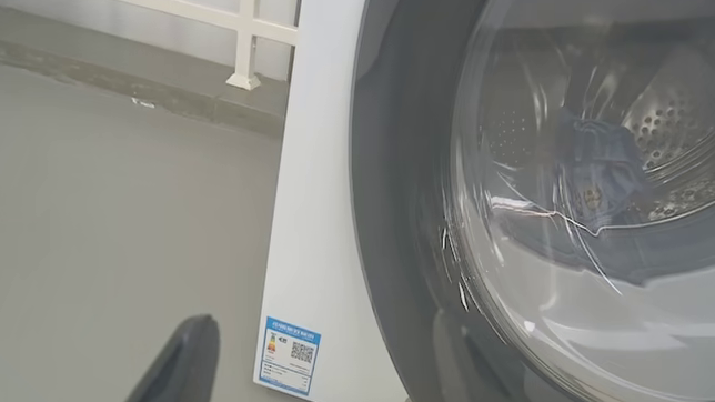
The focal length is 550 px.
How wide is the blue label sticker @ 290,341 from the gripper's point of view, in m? 0.062 m
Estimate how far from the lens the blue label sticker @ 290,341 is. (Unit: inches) 24.2 in
